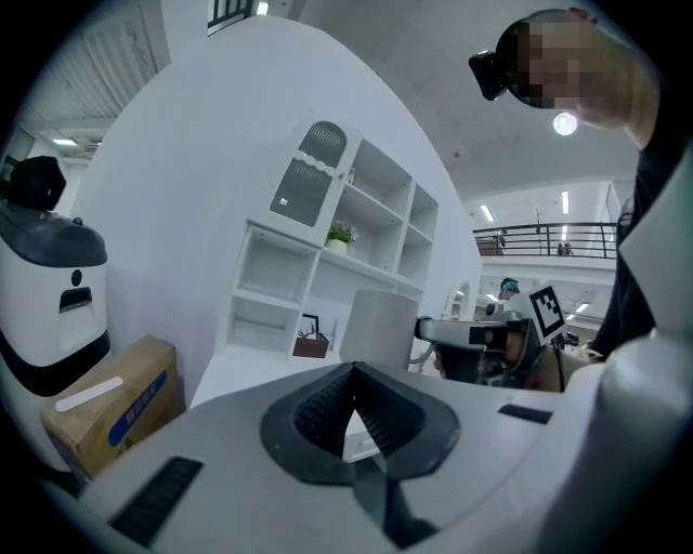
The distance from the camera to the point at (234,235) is 66.2 centimetres.
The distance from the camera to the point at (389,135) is 102.6 centimetres.
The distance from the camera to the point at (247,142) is 63.5 centimetres.
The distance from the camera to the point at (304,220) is 59.0 centimetres.
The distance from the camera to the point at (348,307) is 99.5 centimetres.
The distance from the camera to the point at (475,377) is 16.6 centimetres.
